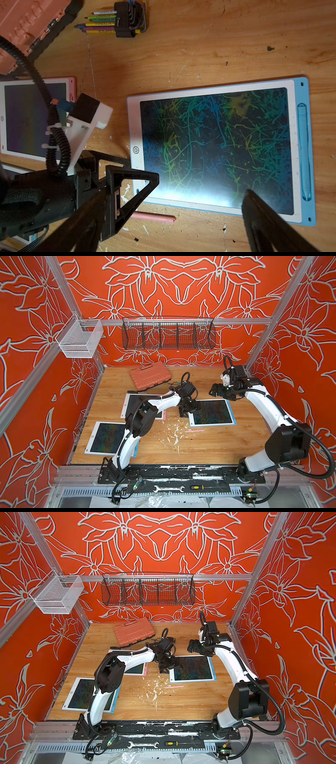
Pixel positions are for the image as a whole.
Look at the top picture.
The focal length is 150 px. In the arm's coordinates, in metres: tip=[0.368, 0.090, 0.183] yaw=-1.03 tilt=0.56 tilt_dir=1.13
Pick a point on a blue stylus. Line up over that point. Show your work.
Blue stylus: at (304, 150)
Going straight down, the gripper lands at: (209, 145)
Error right in the image ~ 0.126 m
Error up in the image ~ 0.002 m
Image right, in the arm's axes = (cos(yaw), sin(yaw)) = (cos(-1.03), sin(-1.03)) = (0.515, -0.857)
Image up, in the arm's axes = (-sin(yaw), cos(yaw)) = (0.857, 0.515)
Move = error right * image right + error up * image up = 0.126 * (0.515, -0.857) + 0.002 * (0.857, 0.515) = (0.067, -0.107) m
Target = tip + move = (0.368, 0.090) + (0.067, -0.107) = (0.435, -0.017) m
Distance to move = sqrt(0.067**2 + (-0.107)**2) = 0.126 m
Lined up before moving (within 0.02 m)? 0.126 >= 0.02, so no
